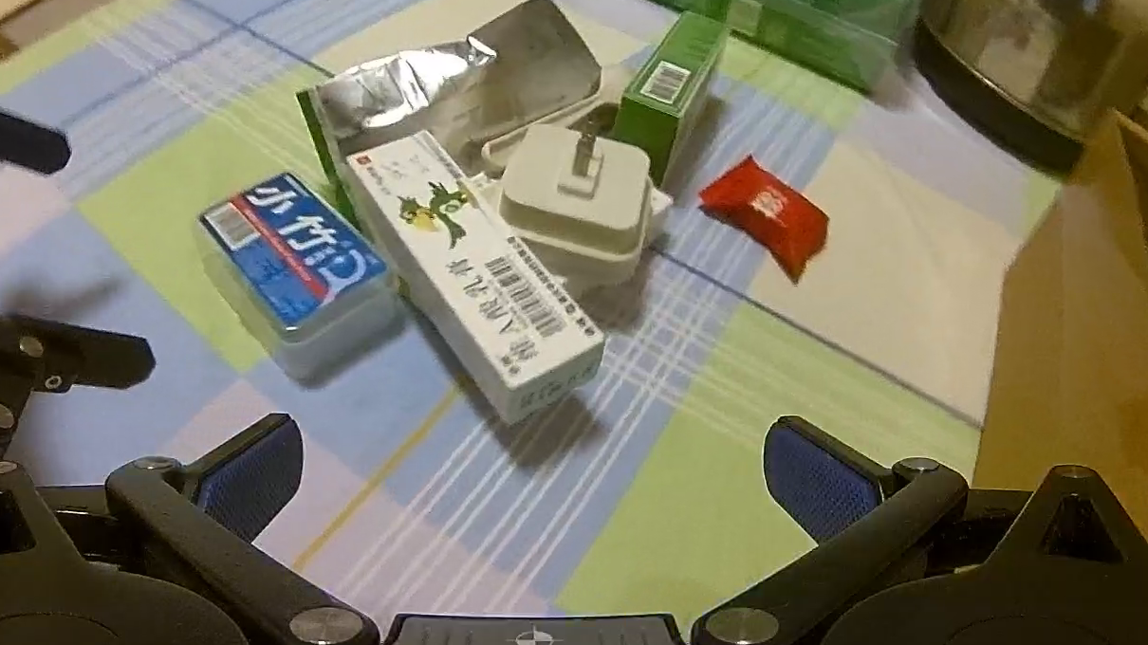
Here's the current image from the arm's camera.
Q1. Suppose someone at the camera is told the red sachet at (764, 203) is rightward of the white plug adapter. Were they told the truth?
A1. Yes.

Q2. For someone facing the camera, would it be right to tell them the red sachet at (764, 203) is on their right compared to the white plug adapter?
A2. No.

